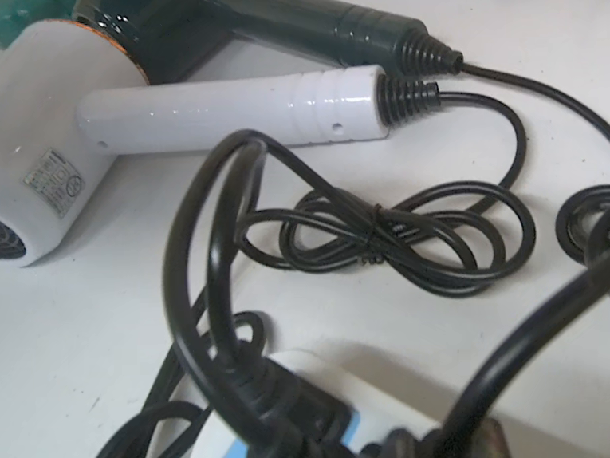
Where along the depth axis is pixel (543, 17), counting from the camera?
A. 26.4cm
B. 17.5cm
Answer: A
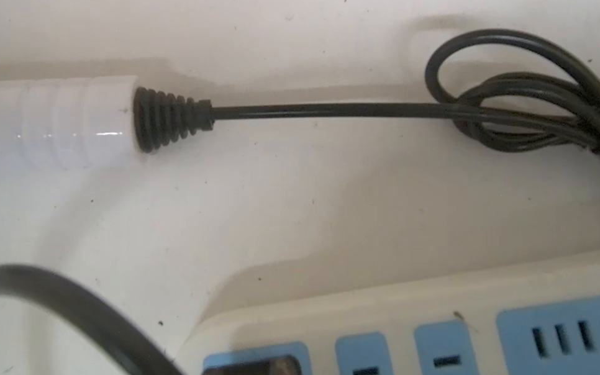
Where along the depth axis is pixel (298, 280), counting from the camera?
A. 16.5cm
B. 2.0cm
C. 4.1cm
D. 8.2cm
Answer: A
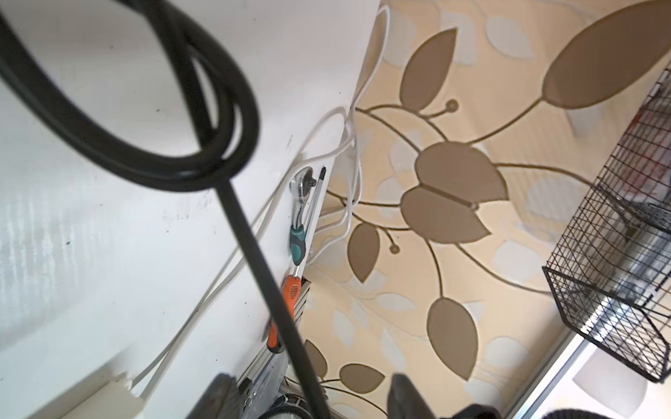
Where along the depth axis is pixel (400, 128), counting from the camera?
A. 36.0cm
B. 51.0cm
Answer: B
